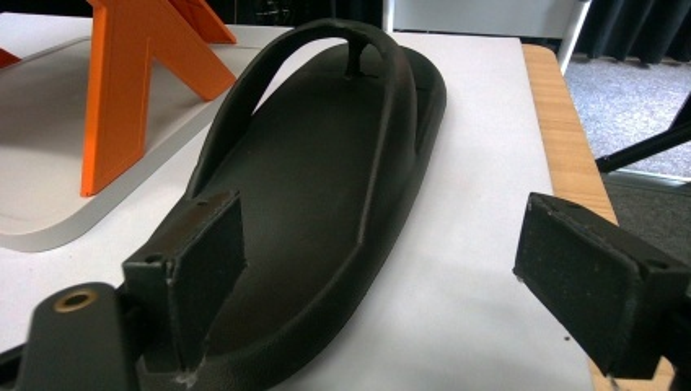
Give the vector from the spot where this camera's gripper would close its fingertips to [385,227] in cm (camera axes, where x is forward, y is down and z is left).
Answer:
(3.1, 0.6, -0.8)

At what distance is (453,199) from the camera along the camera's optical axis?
0.187 m

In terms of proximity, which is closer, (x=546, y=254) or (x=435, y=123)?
(x=546, y=254)

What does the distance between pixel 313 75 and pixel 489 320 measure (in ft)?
0.672

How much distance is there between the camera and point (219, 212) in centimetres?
8.1

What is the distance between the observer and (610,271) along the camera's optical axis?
6.8cm

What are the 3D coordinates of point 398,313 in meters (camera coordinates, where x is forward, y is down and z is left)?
(0.138, 0.046, -0.021)

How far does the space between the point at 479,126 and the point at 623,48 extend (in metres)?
1.889

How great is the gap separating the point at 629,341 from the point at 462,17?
1.546 m

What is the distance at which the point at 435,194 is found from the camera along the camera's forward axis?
0.190 meters

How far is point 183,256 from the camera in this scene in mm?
66

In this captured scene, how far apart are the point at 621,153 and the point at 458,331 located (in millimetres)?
1234

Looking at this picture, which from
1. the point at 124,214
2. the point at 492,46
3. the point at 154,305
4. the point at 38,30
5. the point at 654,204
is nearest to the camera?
the point at 154,305

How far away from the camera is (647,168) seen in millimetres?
1107

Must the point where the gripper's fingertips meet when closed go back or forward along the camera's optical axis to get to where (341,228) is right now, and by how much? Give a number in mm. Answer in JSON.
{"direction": "forward", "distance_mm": 35}

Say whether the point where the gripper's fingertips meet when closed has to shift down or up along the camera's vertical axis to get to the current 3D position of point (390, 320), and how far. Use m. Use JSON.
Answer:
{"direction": "down", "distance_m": 0.041}

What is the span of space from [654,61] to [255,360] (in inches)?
86.39

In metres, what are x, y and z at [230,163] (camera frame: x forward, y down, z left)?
(0.185, -0.016, 0.060)

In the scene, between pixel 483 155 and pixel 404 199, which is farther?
pixel 483 155

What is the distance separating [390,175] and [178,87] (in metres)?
0.218

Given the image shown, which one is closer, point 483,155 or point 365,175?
point 365,175

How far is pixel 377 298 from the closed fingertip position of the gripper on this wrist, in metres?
0.047

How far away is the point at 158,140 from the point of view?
0.714ft

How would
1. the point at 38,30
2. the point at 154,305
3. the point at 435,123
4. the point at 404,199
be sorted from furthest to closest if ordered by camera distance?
the point at 38,30 > the point at 435,123 > the point at 404,199 > the point at 154,305

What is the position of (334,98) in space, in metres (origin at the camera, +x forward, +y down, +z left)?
(0.237, -0.065, 0.007)

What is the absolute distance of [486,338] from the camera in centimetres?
12.9

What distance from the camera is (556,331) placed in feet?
0.428
